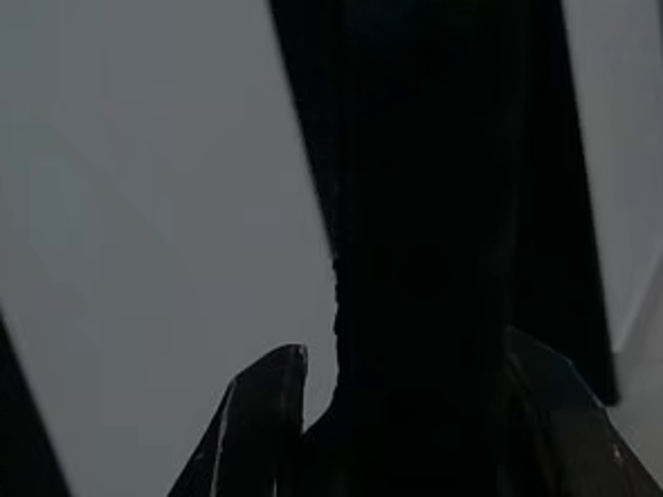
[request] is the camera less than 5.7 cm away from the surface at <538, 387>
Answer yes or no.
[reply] No.
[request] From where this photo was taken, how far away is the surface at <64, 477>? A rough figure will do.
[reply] 50 cm.
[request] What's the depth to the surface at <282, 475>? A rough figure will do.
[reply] 8 cm.
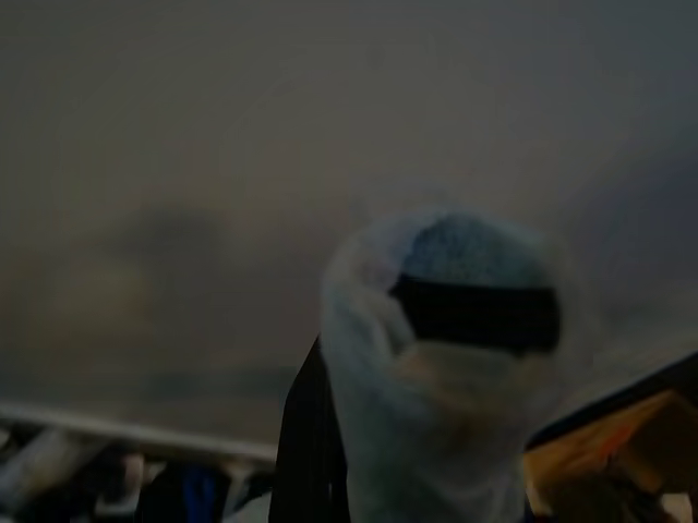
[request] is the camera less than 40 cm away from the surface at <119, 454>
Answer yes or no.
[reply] No.
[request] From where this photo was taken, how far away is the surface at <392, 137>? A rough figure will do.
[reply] 23 cm.
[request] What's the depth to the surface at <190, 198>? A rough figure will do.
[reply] 26 cm.
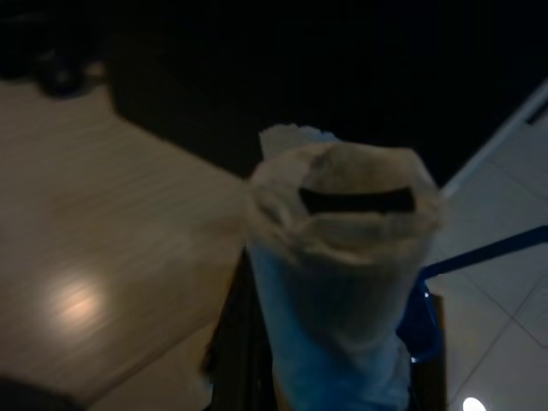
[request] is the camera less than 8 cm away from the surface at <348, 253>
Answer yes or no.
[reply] No.
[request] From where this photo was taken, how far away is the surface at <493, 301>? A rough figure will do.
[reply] 86 cm.
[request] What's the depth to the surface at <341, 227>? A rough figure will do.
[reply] 11 cm.
